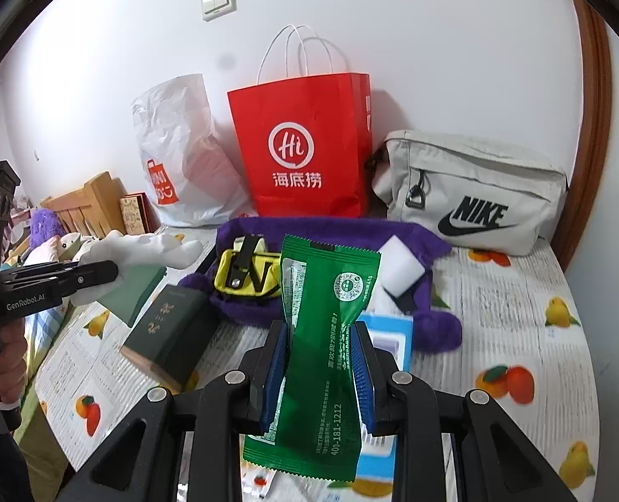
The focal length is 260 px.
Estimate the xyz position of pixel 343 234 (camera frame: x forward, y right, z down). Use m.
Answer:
(0.437, 0.058, -0.028)

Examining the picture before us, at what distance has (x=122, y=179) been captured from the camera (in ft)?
2.621

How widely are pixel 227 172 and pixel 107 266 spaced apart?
0.371m

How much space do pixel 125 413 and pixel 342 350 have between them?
1.047 feet

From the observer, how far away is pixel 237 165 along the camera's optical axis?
1.822 ft

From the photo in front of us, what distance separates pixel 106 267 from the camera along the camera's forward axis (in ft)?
0.556

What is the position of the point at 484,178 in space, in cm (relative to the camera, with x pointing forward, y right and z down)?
(32.7, 26.8, -11.6)

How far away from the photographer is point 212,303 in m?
0.313

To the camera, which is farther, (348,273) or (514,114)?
(514,114)

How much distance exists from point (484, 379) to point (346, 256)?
0.234 meters

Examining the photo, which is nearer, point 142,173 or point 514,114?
point 514,114

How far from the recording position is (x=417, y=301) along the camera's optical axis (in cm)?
28.6

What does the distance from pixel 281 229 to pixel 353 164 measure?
0.167 meters

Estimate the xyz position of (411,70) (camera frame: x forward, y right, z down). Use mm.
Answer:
(372, 184, -339)

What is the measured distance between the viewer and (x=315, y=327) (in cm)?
12.0

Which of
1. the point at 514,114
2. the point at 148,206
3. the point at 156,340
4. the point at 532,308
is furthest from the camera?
the point at 148,206

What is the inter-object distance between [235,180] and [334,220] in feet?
0.763

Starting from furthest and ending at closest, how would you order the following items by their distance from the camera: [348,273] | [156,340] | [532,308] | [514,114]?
[514,114], [532,308], [156,340], [348,273]

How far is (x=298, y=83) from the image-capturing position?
1.142ft

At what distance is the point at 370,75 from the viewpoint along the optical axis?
404mm

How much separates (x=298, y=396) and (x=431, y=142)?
0.384 meters

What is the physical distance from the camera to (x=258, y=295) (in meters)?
0.340

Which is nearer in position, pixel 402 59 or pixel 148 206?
pixel 402 59
